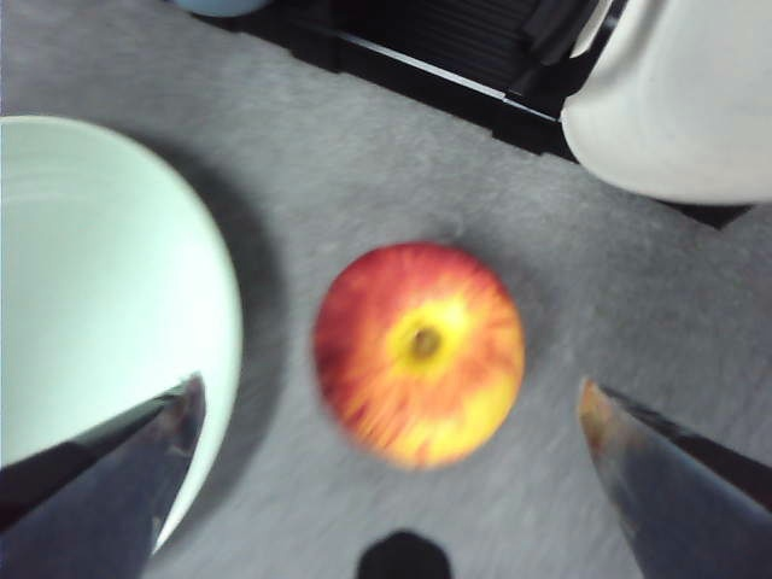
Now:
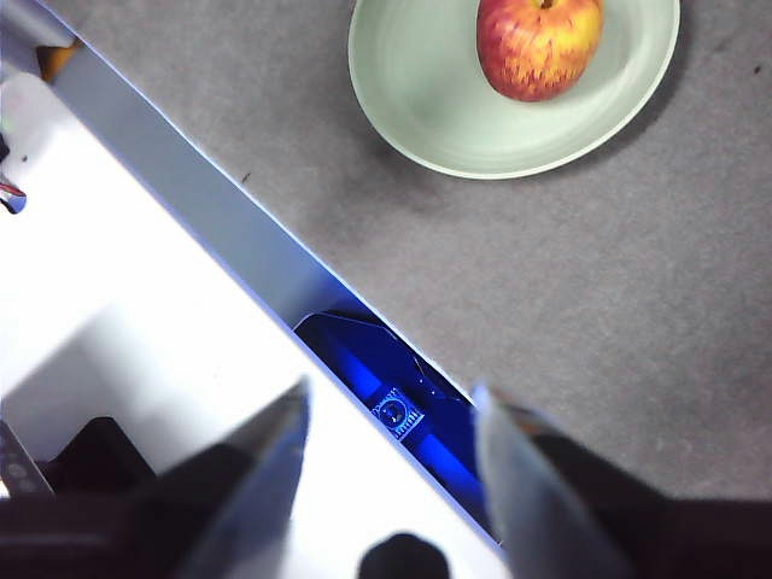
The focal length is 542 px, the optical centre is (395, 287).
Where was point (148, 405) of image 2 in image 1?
out of view
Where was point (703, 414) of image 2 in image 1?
out of view
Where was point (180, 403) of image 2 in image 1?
out of view
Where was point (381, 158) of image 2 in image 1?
out of view
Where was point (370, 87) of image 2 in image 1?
out of view
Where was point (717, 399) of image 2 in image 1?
out of view
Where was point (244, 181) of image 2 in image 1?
out of view
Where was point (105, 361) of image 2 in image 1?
out of view
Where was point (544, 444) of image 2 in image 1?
on the gripper
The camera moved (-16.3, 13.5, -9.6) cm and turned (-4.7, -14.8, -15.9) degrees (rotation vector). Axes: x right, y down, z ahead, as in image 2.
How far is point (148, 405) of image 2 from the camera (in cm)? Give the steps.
In image 1: out of view, so can't triangulate
Depth by eye ~ 38.3 cm
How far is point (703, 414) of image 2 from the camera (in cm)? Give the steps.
In image 1: out of view, so can't triangulate
Depth by eye ~ 29.2 cm
